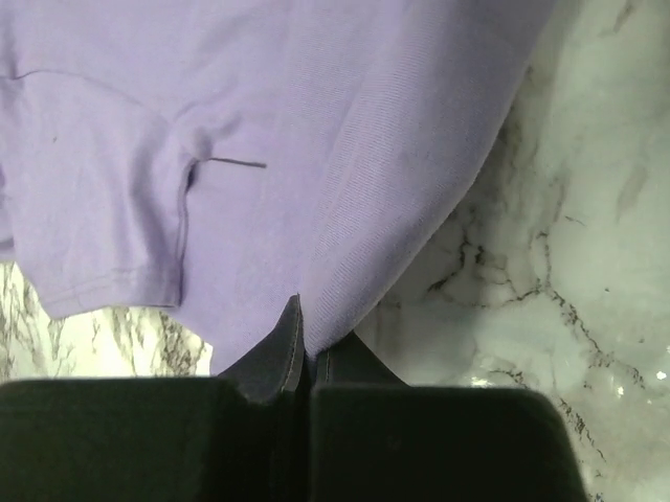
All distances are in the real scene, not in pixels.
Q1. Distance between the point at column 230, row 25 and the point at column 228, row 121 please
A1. roughly 46 mm

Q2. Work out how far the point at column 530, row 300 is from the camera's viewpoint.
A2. Close to 155 mm.

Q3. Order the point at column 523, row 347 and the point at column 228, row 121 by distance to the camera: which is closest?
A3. The point at column 523, row 347 is in front.

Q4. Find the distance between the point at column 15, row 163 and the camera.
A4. It's 310 mm away.

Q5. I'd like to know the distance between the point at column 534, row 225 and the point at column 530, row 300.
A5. They're about 29 mm apart.

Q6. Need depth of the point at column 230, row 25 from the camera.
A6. The point at column 230, row 25 sits about 199 mm away.

